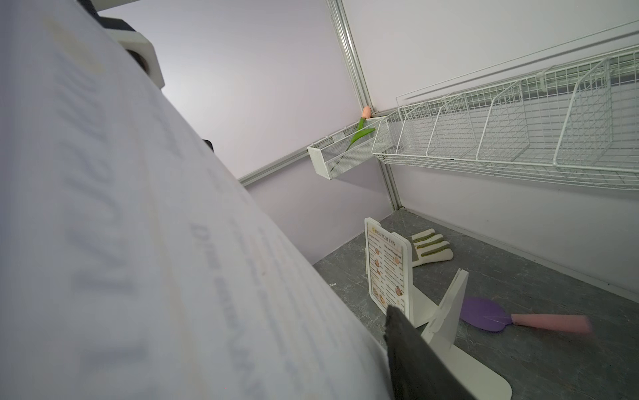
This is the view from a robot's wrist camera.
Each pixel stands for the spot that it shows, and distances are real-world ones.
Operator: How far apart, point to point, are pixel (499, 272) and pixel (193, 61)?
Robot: 98.1 centimetres
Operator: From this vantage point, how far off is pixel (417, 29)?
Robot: 56.9 centimetres
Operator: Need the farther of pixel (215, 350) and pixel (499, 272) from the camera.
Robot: pixel (499, 272)
